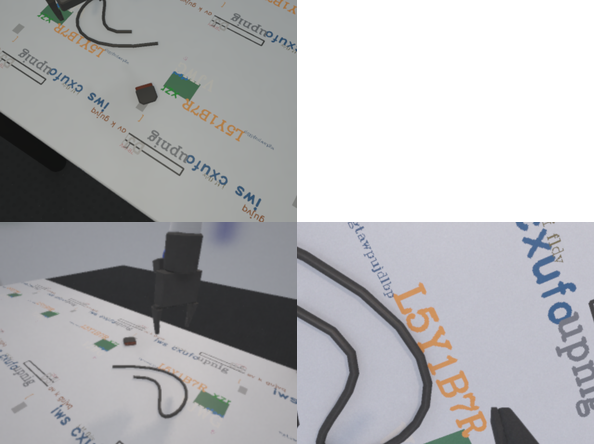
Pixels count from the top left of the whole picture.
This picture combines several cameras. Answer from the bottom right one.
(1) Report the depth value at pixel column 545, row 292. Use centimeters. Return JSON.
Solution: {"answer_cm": 20.1}
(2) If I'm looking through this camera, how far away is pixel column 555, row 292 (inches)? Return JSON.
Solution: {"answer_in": 7.9}
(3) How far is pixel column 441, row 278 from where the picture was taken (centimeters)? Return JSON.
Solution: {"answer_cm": 19.9}
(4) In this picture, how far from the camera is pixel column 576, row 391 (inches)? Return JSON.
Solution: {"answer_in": 8.8}
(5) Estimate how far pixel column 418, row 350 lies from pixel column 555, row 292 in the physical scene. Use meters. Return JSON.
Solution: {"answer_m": 0.092}
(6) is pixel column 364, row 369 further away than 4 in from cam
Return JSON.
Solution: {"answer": true}
